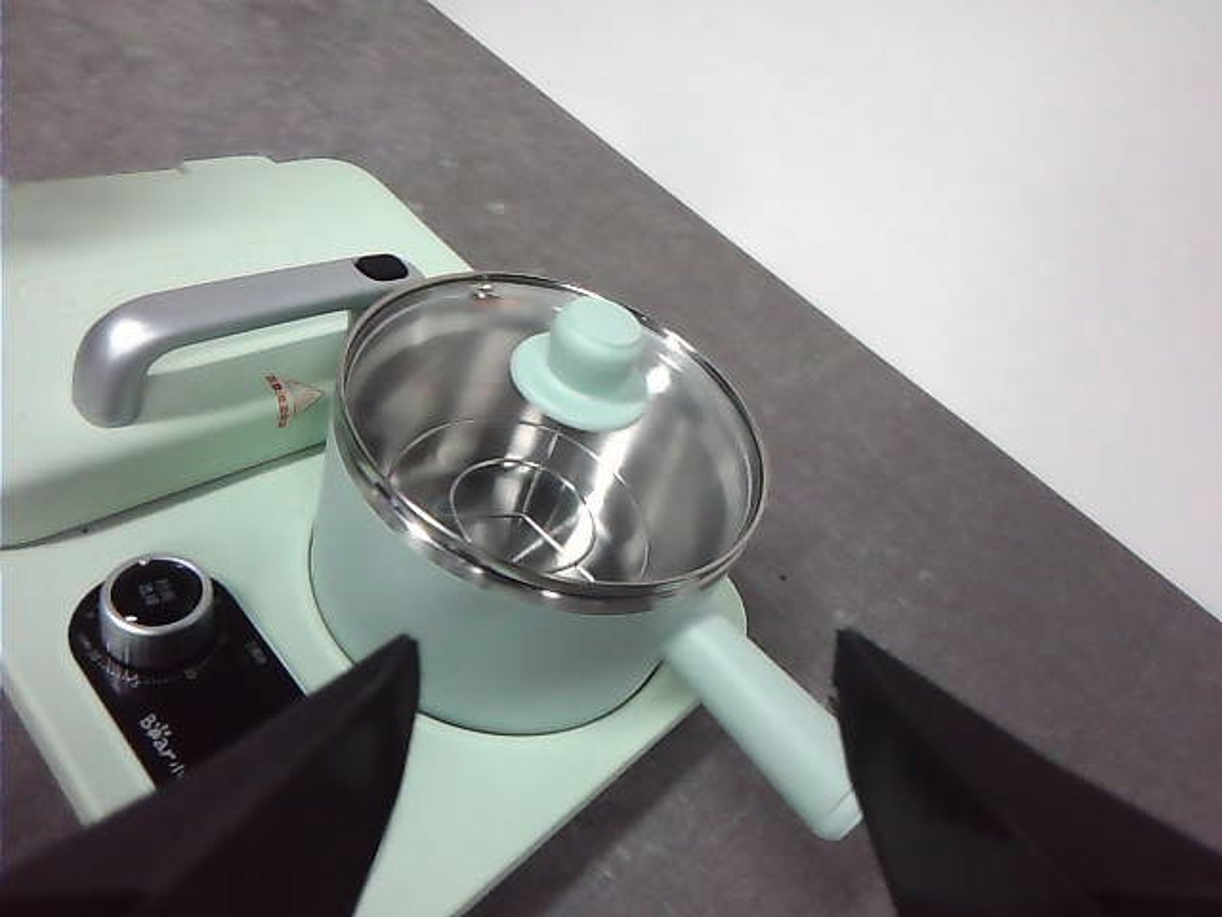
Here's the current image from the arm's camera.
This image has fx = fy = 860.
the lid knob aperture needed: 40 mm
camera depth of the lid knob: 278 mm
